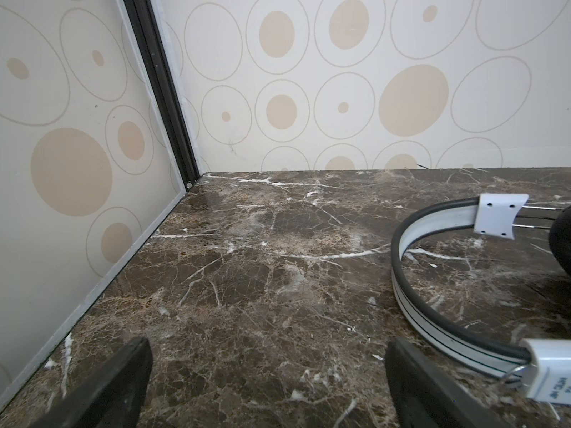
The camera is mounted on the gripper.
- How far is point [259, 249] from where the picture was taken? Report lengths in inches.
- about 11.8 in
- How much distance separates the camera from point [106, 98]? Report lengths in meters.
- about 0.333 m
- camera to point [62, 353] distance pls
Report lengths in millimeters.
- about 207 mm
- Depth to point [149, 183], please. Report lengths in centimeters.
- about 42.2 cm
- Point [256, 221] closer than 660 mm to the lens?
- yes
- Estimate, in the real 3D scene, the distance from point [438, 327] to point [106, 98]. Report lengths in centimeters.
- about 46.6 cm
